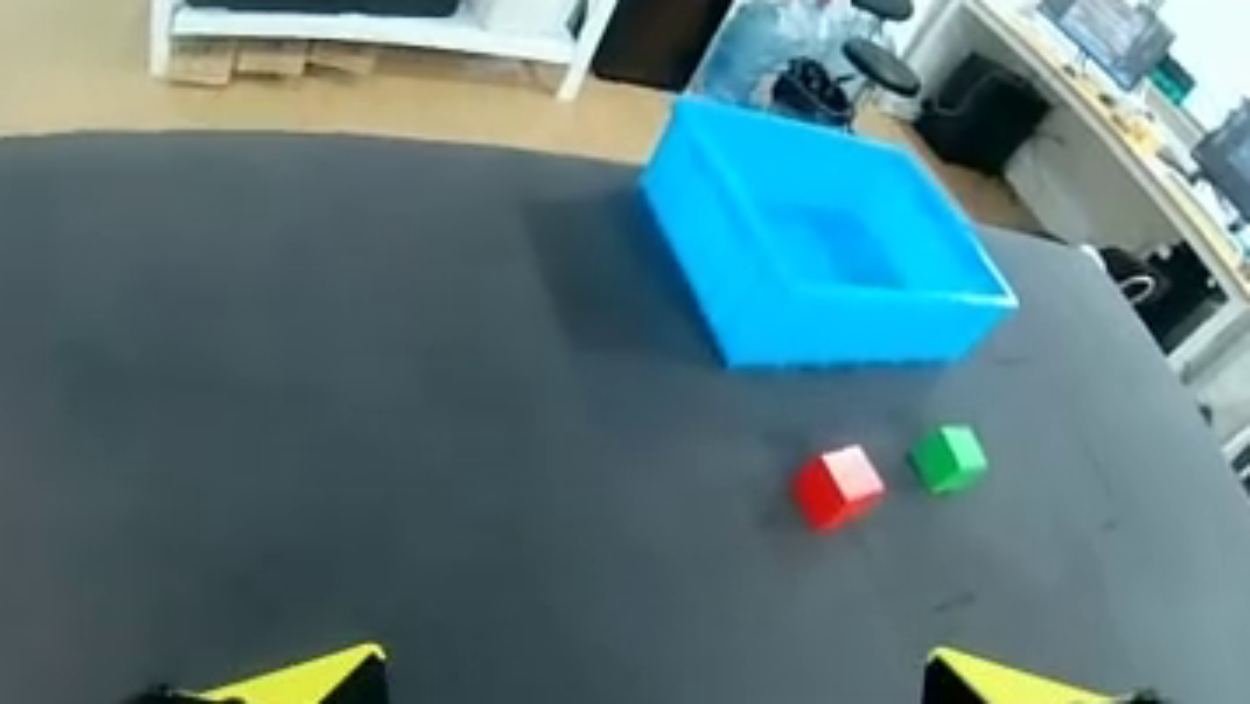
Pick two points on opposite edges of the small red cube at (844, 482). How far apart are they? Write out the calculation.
Physical size ≈ 4.3 cm
Endpoints: (799, 505), (874, 467)
Apparent size = sqrt((874 - 799)^2 + (505 - 467)^2) = 84 px
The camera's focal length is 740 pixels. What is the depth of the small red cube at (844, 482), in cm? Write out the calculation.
Depth = focal length * physical size / apparent size = 740 * 4.3 / 84 = 37.9 cm
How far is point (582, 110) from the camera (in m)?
1.929
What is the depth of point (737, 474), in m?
0.366
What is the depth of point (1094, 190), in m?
2.584
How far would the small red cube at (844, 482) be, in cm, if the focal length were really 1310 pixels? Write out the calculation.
Depth = focal length * physical size / apparent size = 1310 * 4.3 / 84 = 67.1 cm
